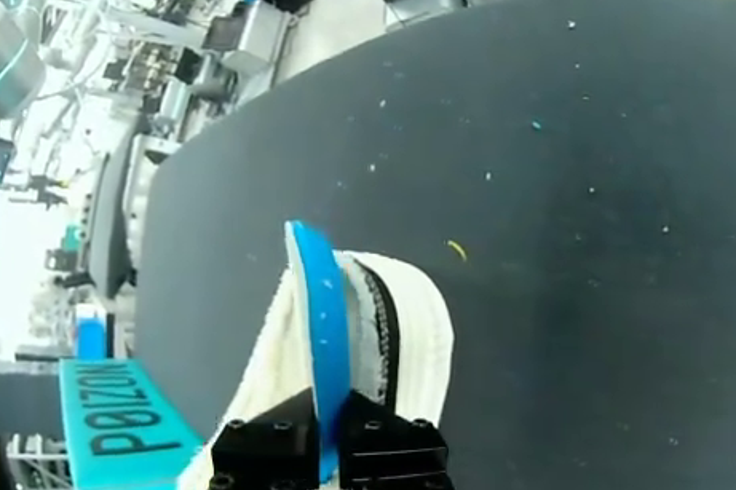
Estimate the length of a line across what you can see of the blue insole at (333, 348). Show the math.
True size: about 1.2 cm
Edges: (310, 352), (349, 347)
Size in pixels = sqrt((349 - 310)^2 + (352 - 347)^2) = 39 px
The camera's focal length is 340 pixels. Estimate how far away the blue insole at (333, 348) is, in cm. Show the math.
Depth = focal length * true size / size in pixels = 340 * 1.2 / 39 = 10.5 cm
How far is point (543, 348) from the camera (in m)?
0.114
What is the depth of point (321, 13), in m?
1.489
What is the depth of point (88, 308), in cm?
130.9
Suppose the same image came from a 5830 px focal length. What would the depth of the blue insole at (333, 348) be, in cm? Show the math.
Depth = focal length * true size / size in pixels = 5830 * 1.2 / 39 = 179.4 cm
